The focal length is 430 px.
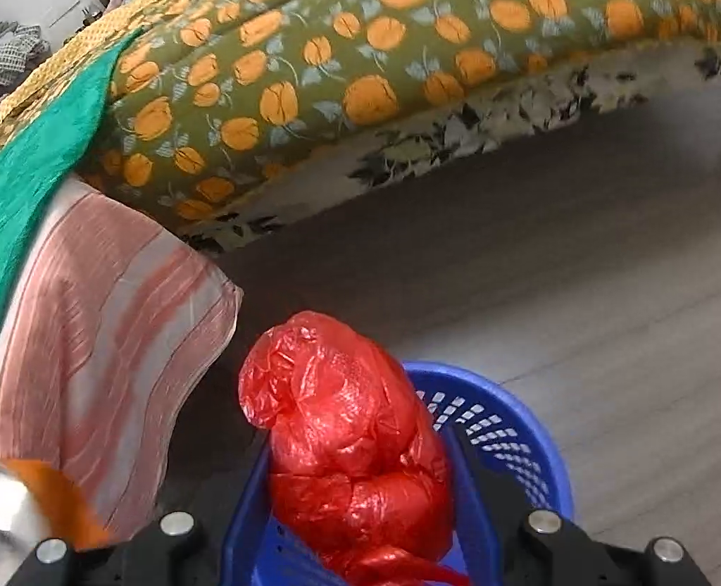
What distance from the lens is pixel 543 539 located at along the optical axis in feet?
0.20

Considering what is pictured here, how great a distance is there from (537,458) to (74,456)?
1.088 ft

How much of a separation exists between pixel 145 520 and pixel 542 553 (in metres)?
0.36

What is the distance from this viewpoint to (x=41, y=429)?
0.658 feet

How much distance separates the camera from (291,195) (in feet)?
1.90

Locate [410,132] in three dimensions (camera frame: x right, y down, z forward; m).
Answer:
(0.064, -0.207, 0.527)

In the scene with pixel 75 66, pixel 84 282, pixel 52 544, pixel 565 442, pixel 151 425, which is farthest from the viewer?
pixel 75 66

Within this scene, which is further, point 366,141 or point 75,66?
point 75,66

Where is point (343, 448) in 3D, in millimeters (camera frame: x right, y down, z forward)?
(-4, 36, 95)

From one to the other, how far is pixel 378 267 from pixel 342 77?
0.39 m

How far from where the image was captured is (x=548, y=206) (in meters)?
0.68

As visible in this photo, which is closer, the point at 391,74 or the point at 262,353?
the point at 262,353

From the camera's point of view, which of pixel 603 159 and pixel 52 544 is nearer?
pixel 52 544

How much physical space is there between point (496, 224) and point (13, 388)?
68.6 cm

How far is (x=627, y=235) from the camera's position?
0.60m

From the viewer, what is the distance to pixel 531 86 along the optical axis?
487 mm

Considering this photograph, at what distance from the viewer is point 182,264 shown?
1.487 feet

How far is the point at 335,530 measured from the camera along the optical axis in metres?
0.09

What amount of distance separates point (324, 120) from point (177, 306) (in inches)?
9.59

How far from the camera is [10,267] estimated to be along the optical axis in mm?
225

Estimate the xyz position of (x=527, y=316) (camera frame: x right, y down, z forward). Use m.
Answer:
(0.239, 0.030, 0.591)

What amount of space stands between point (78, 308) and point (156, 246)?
175mm

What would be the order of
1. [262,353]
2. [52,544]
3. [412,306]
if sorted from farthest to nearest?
[412,306], [262,353], [52,544]
